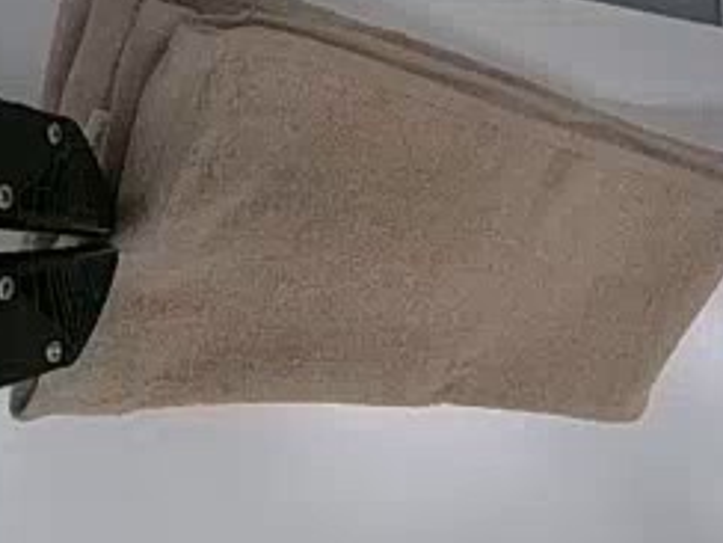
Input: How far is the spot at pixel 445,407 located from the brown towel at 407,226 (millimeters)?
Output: around 151 mm
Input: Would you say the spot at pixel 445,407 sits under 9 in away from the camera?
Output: no
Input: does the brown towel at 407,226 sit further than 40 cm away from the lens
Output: no
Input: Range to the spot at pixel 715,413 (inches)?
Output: around 21.7 in
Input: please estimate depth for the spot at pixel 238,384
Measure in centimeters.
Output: around 29.2 cm
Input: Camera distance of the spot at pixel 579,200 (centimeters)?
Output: around 33.2 cm
